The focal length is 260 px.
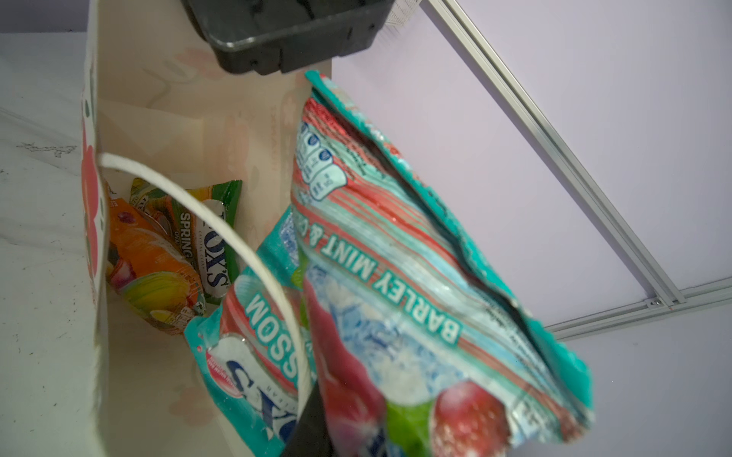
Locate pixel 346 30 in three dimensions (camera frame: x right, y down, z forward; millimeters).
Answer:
(-5, -58, 83)

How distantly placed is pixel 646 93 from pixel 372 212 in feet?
1.993

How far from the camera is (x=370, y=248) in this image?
6.4 cm

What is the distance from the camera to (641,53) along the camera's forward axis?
15.61 inches

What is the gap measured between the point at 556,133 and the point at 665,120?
0.150 meters

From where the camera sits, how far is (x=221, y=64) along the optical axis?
0.074 metres

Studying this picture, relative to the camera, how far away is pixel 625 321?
609mm

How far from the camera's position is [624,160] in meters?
0.468

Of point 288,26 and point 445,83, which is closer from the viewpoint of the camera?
point 288,26

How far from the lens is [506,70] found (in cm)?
45.3

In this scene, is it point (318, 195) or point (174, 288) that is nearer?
point (318, 195)

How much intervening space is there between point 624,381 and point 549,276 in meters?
0.236

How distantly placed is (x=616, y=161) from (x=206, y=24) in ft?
2.147

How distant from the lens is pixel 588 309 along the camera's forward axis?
0.644m

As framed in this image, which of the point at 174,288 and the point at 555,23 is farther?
the point at 555,23

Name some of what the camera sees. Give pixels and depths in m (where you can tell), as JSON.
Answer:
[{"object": "white cord handle", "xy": [237, 245]}, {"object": "orange packet", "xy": [151, 269], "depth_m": 0.215}, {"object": "green Spring Tea packet", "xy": [216, 263]}, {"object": "teal Mint Blossom packet", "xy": [254, 356]}]

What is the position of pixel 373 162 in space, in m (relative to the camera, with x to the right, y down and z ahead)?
(0.003, -0.015, 0.072)

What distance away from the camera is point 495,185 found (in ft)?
1.894
